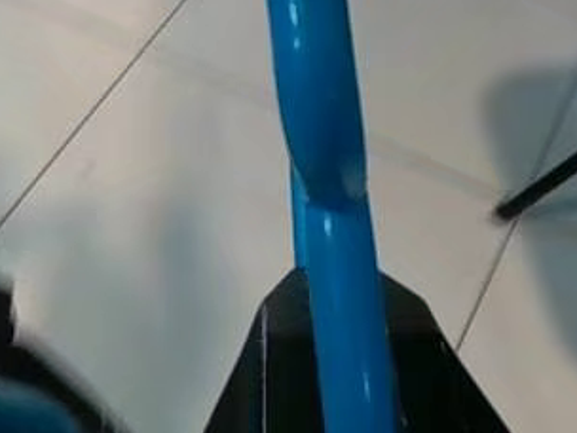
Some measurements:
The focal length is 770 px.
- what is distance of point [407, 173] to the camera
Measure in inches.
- Approximately 35.6in
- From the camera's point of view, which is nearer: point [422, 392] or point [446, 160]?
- Point [422, 392]
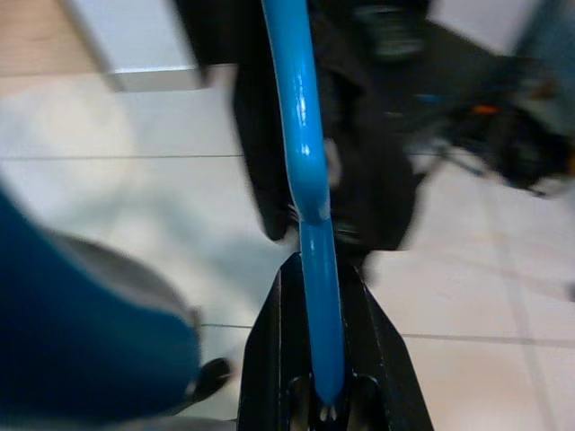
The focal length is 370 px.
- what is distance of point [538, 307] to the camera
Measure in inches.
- Approximately 32.3in
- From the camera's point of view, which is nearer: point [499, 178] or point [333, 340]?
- Point [333, 340]
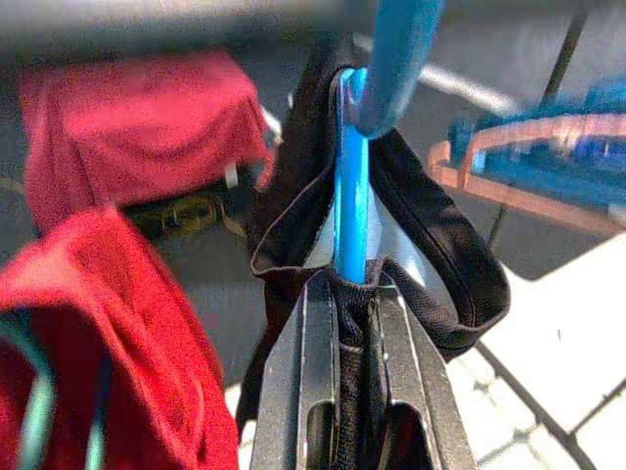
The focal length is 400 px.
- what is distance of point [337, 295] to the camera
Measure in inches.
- Approximately 3.5in
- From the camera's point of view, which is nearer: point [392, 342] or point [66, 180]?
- Point [392, 342]
